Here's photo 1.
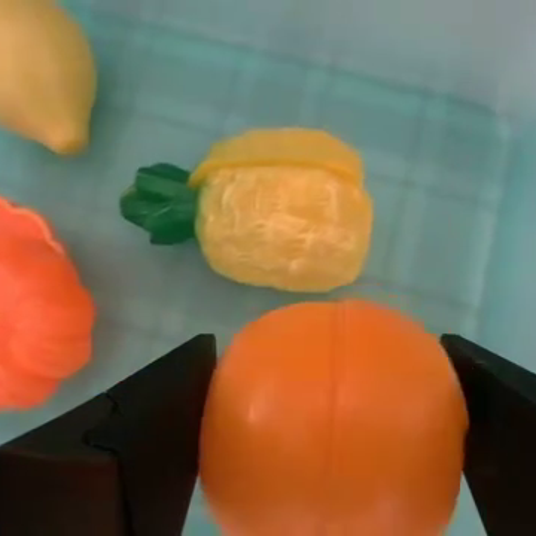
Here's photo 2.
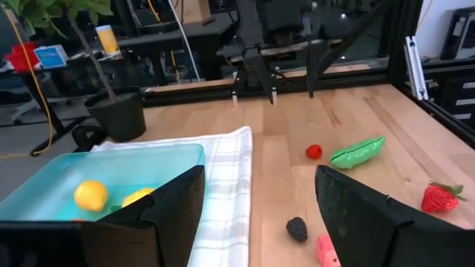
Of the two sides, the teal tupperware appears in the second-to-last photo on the right.
